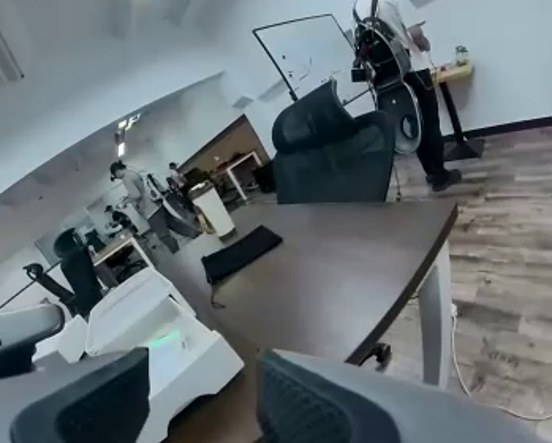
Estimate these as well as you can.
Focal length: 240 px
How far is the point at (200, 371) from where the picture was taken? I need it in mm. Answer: approximately 228 mm
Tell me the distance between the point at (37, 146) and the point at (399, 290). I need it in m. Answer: approximately 3.406 m
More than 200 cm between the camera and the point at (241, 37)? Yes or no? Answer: yes
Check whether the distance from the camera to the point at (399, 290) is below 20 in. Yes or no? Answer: yes
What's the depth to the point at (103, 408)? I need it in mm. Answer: approximately 53 mm
